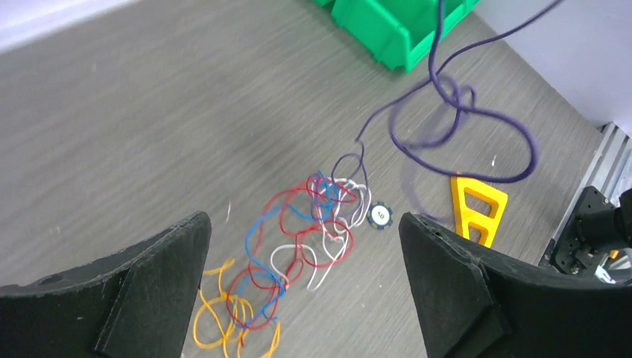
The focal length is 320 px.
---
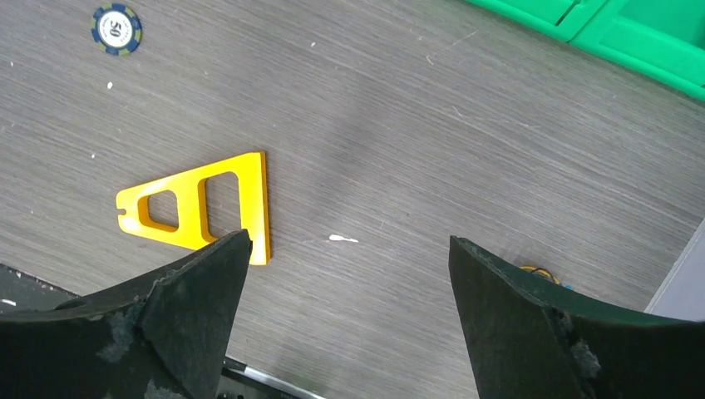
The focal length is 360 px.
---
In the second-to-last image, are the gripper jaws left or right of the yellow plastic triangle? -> Left.
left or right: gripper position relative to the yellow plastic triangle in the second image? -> Right.
